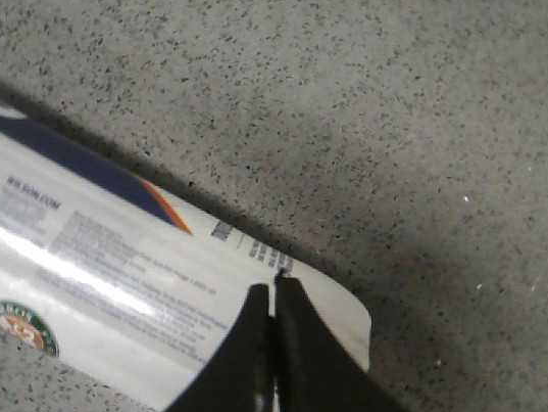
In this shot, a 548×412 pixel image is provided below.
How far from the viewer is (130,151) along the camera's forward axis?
9.57 inches

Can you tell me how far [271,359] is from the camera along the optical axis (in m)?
0.092

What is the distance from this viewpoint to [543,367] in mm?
257

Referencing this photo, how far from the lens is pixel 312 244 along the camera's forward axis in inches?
9.83

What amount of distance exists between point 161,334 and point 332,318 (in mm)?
68

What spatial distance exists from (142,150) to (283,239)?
81 mm

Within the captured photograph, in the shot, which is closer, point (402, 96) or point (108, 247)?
point (108, 247)

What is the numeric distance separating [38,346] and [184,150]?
0.349 feet

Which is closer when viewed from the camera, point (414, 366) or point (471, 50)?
point (414, 366)

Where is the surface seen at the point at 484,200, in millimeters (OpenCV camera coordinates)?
(108, -3, 263)

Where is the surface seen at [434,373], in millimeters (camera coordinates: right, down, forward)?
(77, 81, 250)

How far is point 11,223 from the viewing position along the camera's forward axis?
177 mm

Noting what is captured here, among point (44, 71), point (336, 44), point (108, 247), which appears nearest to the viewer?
point (108, 247)

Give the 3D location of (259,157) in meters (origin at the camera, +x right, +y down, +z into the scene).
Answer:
(-0.007, -0.024, 0.251)

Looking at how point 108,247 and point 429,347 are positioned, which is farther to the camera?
point 429,347

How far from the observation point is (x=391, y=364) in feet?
0.815

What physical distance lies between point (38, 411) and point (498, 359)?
21.7 cm

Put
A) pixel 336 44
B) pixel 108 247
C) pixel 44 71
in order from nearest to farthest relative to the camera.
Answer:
pixel 108 247 < pixel 44 71 < pixel 336 44

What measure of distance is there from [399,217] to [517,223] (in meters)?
0.063

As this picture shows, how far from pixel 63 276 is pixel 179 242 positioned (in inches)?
1.62

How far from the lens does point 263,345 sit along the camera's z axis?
0.288ft

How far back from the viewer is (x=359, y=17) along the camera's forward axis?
26.5 cm

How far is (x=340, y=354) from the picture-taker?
8.4 centimetres
